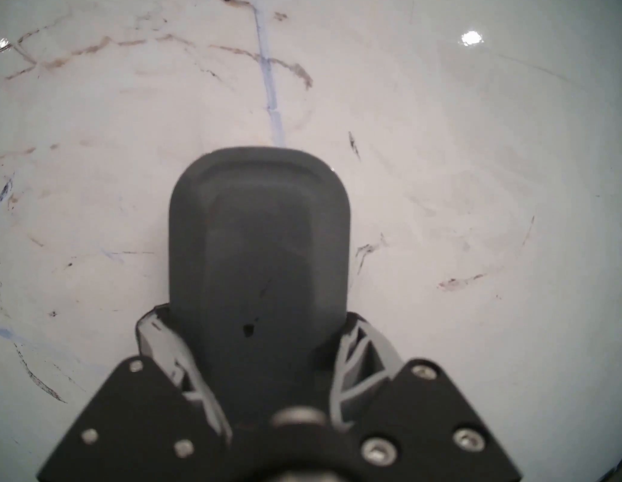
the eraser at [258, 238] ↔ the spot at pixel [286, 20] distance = 0.083m
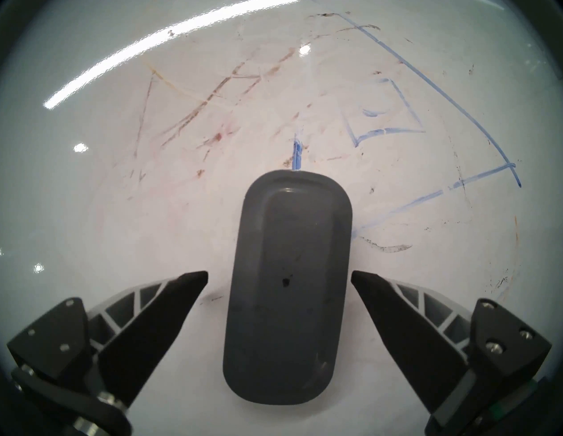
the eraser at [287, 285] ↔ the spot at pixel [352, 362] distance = 0.084m
